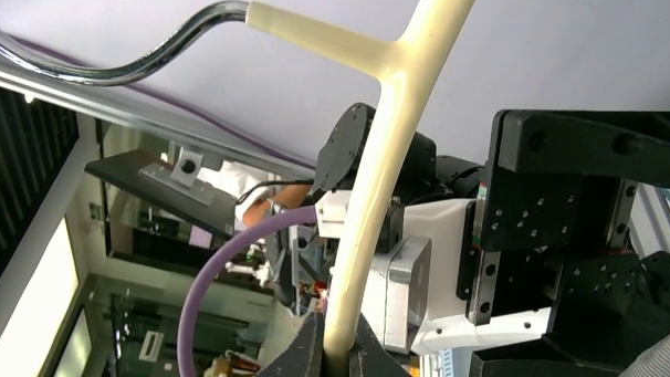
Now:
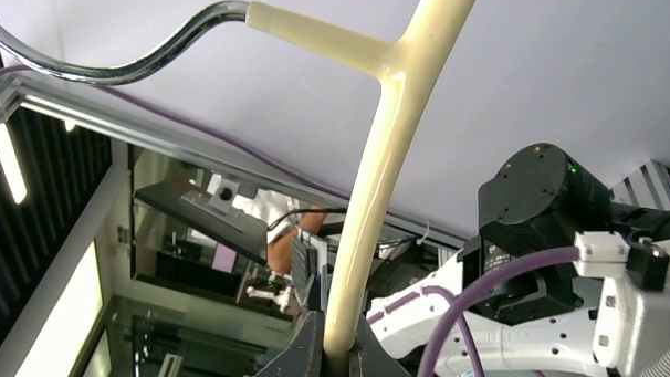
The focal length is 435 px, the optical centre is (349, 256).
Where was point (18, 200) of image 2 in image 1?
out of view
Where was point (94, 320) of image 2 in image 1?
[71, 299]
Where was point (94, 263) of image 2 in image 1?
[67, 241]
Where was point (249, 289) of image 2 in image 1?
[227, 264]
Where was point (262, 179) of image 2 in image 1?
[227, 150]
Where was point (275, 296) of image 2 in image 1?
[255, 271]
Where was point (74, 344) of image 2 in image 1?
[51, 324]
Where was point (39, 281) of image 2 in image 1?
[8, 261]
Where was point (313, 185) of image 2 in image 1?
[279, 155]
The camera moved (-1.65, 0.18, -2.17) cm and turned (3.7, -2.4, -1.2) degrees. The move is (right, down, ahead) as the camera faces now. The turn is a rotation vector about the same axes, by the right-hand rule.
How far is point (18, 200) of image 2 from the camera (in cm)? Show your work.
In image 1: out of view, so can't triangulate
Depth by eye: about 320.7 cm
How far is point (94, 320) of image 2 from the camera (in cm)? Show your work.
In image 1: (71, 299)
Lens distortion: small
With the camera's turn undone = (71, 299) rotated by (-3.7, 2.4, 1.2) degrees = (93, 321)
Parallax in x = 93 - 94 = -1 px, too small to triangulate
Depth by eye: about 486.3 cm
